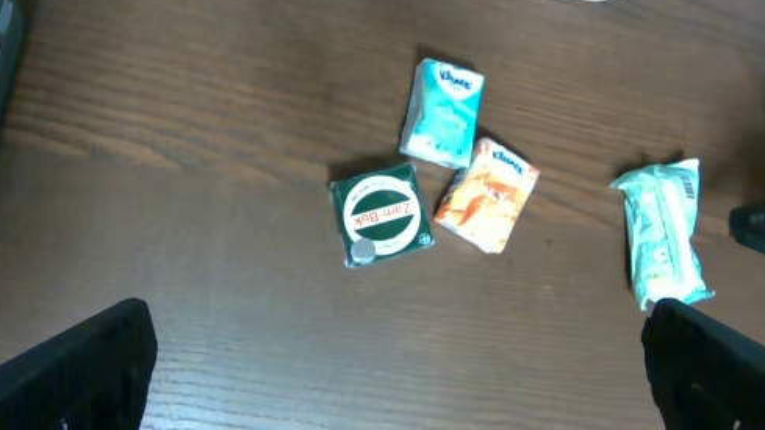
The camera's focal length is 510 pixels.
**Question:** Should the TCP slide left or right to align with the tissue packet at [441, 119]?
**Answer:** Right.

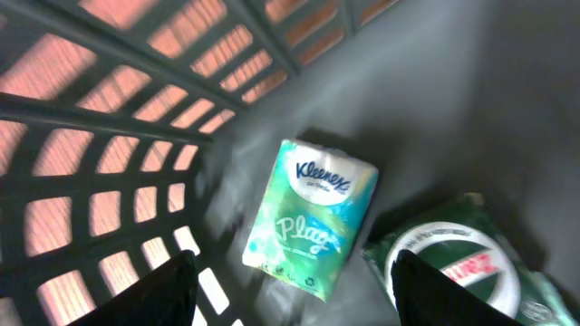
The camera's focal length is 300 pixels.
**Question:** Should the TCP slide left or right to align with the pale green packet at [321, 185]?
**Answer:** Right.

